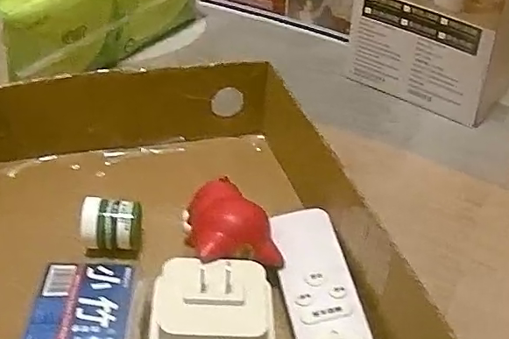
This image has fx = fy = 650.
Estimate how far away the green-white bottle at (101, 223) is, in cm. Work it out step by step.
Actual size ≈ 3.6 cm
Opposite edges: (80, 223), (140, 223)
Size in the image = 140 − 80 = 60 px
Depth = focal length × actual size ÷ size in the image = 650 × 3.6 ÷ 60 = 39.0 cm
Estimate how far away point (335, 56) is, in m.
0.611
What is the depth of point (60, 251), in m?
0.396
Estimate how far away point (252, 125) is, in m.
0.490
